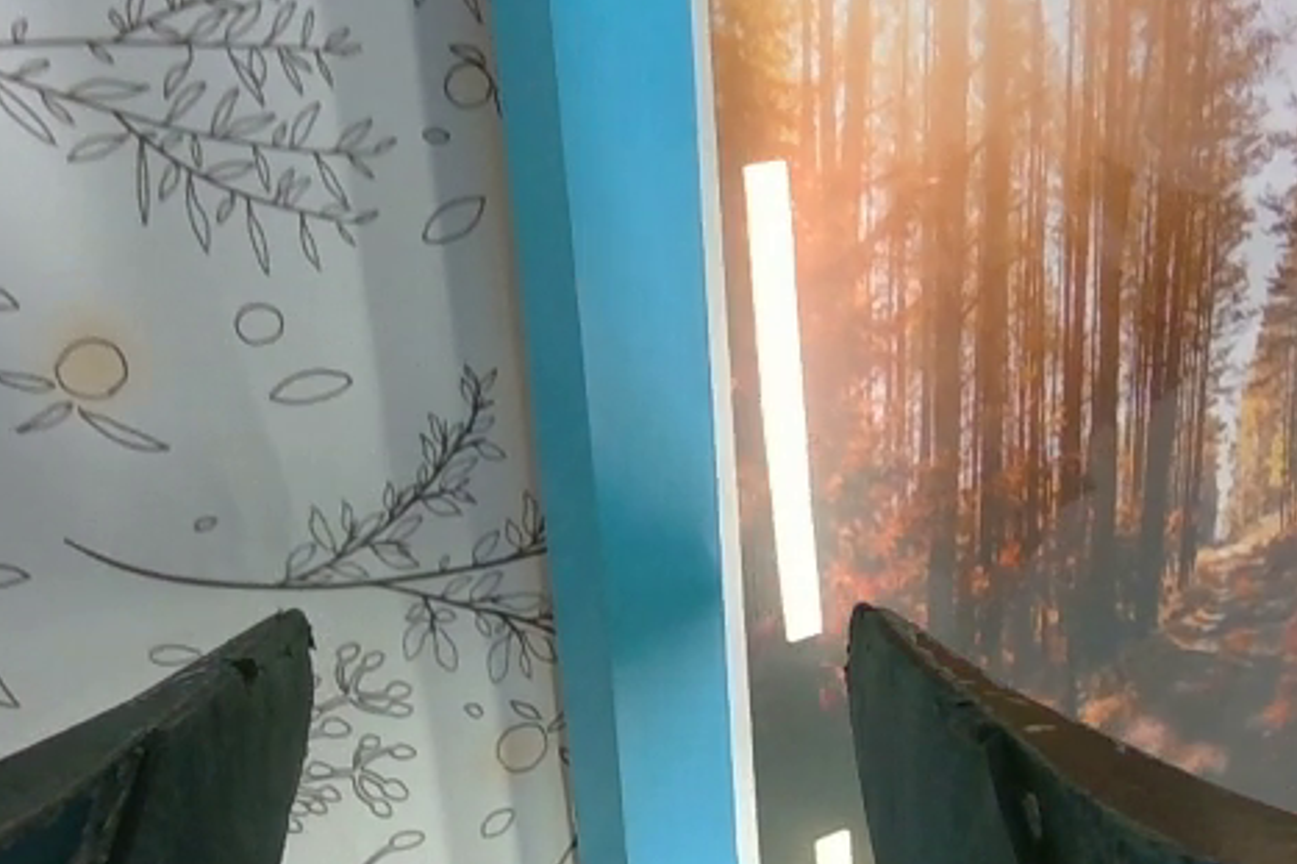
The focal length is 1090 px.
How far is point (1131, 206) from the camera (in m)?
0.210
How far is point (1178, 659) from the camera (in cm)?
25.1
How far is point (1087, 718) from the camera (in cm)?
24.2
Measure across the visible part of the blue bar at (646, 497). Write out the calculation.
Actual span ≈ 2.6 cm
Edge pixels: (545, 506), (717, 491)
Apparent span = √((717 − 545)² + (506 − 491)²) = 173 px
